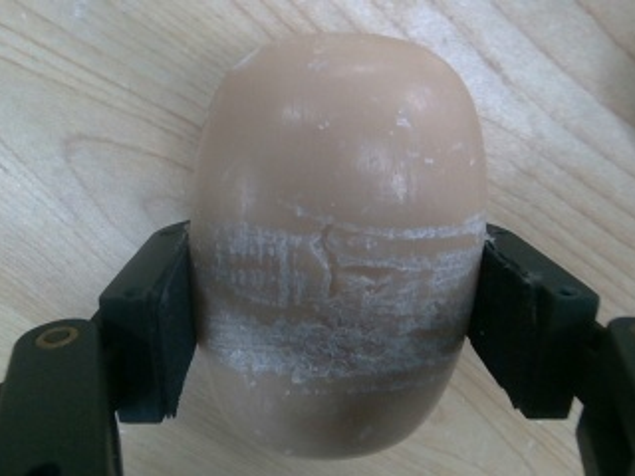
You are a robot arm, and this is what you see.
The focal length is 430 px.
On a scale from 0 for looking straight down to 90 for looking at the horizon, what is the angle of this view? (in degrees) 21
